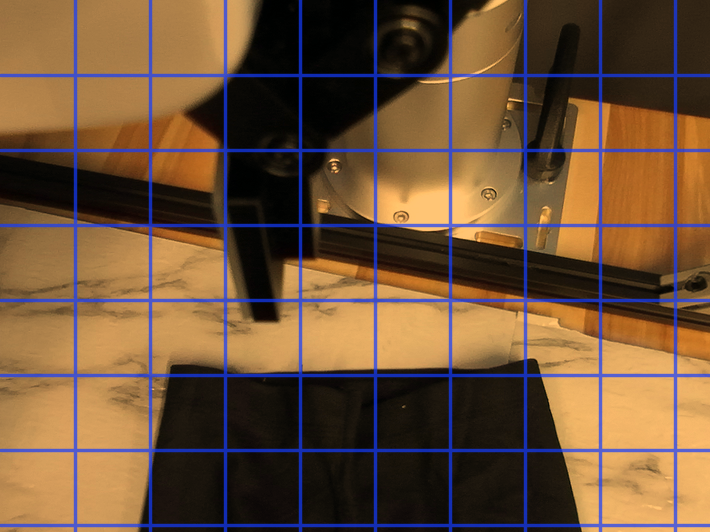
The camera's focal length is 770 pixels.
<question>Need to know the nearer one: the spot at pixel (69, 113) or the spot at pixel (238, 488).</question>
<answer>the spot at pixel (69, 113)</answer>
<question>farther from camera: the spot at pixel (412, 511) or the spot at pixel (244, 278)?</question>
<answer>the spot at pixel (412, 511)</answer>
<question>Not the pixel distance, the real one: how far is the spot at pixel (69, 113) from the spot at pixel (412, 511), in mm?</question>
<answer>~330 mm</answer>
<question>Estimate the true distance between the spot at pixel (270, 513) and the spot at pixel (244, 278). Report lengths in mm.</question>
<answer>~276 mm</answer>
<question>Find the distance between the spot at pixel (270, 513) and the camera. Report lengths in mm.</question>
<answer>~375 mm</answer>
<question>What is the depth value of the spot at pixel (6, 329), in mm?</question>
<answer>~439 mm</answer>
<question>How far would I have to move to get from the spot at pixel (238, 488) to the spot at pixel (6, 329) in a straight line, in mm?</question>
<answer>~171 mm</answer>
